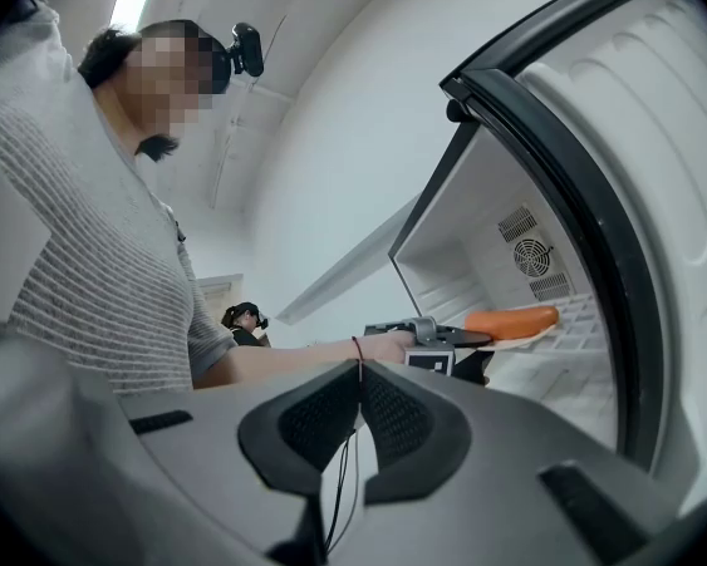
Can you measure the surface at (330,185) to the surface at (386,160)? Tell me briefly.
Best guess: 16.0 inches.

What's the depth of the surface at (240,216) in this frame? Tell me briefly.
82.9 inches, roughly.

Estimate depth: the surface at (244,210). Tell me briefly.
Its depth is about 82.2 inches.

